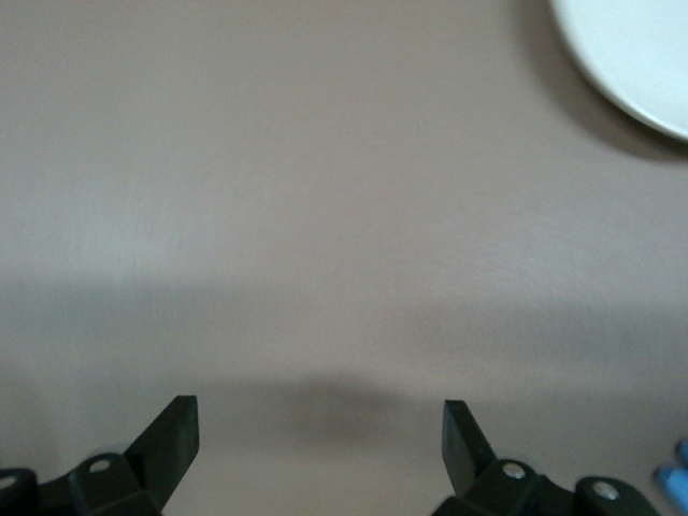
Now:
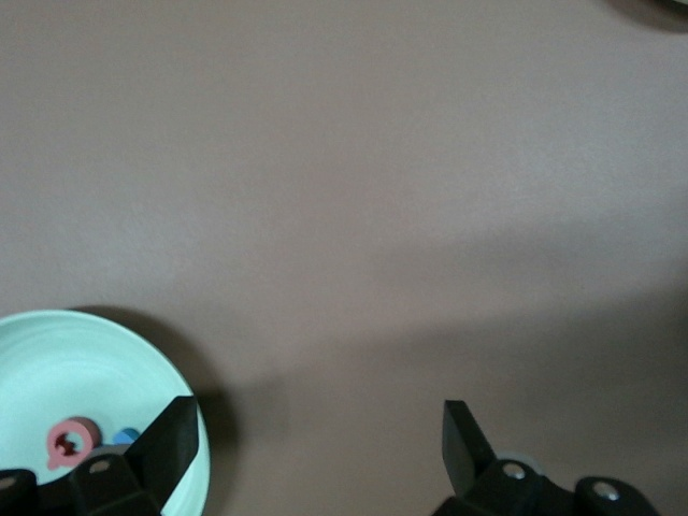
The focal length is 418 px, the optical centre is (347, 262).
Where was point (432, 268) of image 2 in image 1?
[269, 383]
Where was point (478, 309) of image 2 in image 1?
[316, 449]
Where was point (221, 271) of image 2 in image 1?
[19, 327]
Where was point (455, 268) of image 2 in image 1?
[297, 390]
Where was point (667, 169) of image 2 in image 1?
[598, 326]
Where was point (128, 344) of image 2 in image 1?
out of view
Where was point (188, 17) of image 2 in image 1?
[58, 28]
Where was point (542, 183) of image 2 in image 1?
[431, 309]
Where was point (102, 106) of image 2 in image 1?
out of view
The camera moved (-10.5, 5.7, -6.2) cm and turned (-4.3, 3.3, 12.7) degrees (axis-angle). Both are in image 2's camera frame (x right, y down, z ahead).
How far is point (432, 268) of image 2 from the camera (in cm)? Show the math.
In image 1: (269, 383)
Lens distortion: small
With the camera's turn undone = (269, 383) rotated by (4.3, -3.3, -12.7) degrees = (271, 368)
Parallax in x = 271 - 432 = -161 px
Pixels from centre = 271 - 347 = -76 px
Depth = (focal length * move right - pixels from centre * move ahead) / parallax = (418 * (-10.5) - (-76) * (-6.2)) / (-161) = (-4389 - 471.2) / (-161) = -4860.2 / (-161) = 30.2 cm
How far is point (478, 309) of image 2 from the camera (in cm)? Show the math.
In image 1: (316, 449)
Lens distortion: small
With the camera's turn undone = (316, 449) rotated by (4.3, -3.3, -12.7) degrees = (331, 418)
Parallax in x = 331 - 478 = -147 px
Pixels from centre = 331 - 347 = -16 px
Depth = (focal length * move right - pixels from centre * move ahead) / parallax = (418 * (-10.5) - (-16) * (-6.2)) / (-147) = (-4389 - 99.2) / (-147) = -4488.2 / (-147) = 30.5 cm
